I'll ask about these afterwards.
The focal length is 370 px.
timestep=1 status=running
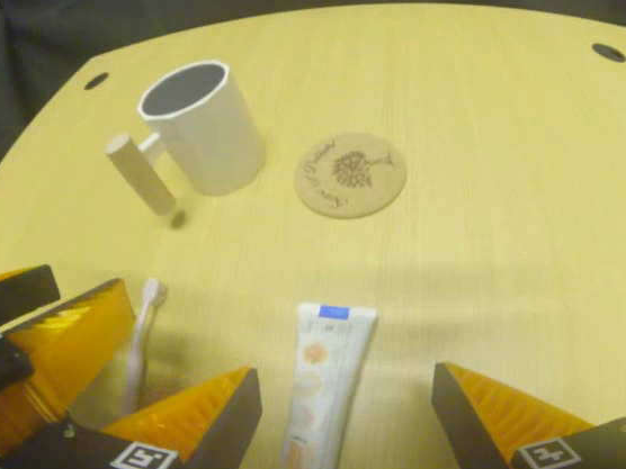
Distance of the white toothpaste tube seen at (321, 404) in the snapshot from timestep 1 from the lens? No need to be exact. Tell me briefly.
Roughly 20 centimetres.
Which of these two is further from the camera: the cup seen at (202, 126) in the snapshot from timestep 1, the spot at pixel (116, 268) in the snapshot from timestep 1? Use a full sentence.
It would be the spot at pixel (116, 268) in the snapshot from timestep 1.
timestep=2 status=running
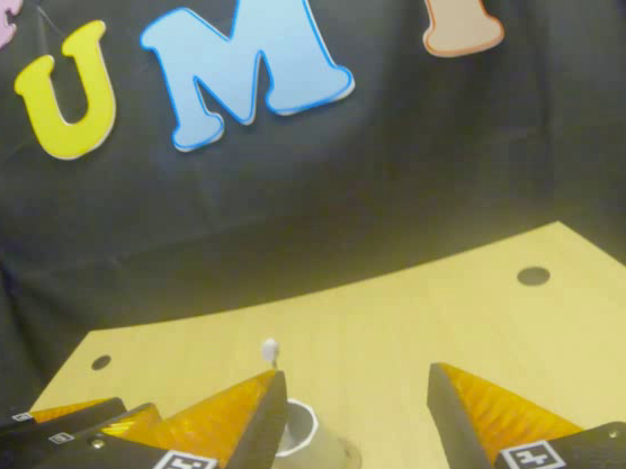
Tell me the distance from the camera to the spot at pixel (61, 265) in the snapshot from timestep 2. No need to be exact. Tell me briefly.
77 centimetres, roughly.
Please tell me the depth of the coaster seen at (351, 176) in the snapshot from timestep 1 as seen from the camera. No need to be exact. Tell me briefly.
It's 30 centimetres away.
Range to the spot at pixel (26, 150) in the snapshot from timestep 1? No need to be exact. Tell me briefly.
It's about 50 centimetres away.
